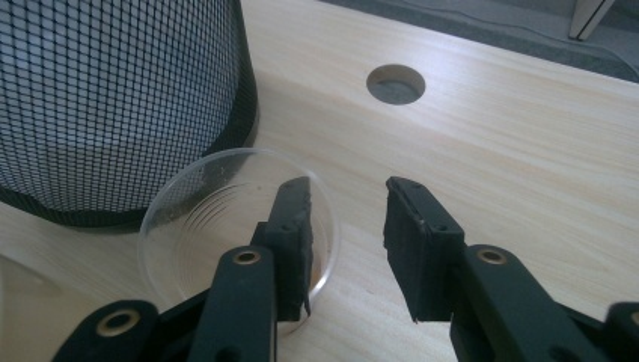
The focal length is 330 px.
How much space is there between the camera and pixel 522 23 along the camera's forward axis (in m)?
1.285

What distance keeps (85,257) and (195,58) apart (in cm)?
15.3

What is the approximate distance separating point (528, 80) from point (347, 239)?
0.213 metres

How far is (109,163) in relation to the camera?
165 mm

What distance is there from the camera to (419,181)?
234 mm

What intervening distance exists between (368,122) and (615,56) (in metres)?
1.424

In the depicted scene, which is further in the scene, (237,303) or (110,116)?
(110,116)

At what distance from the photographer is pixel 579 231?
21.1 cm

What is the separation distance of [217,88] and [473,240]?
18.6 cm

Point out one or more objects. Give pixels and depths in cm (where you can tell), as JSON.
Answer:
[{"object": "clear plastic cup", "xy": [204, 219]}, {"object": "wooden table", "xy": [529, 151], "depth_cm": 24.3}, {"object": "black mesh bin", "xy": [113, 98]}]

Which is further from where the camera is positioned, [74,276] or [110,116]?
[74,276]

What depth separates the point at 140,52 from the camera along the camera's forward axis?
0.470ft

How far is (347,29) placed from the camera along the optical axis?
1.053ft

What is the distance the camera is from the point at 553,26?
49.85 inches

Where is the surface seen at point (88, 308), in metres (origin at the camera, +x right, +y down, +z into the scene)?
(-0.141, 0.078, 0.198)

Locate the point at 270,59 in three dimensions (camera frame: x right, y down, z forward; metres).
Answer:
(-0.045, -0.112, 0.303)

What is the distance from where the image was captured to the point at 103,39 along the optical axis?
129mm

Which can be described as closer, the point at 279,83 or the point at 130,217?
the point at 130,217
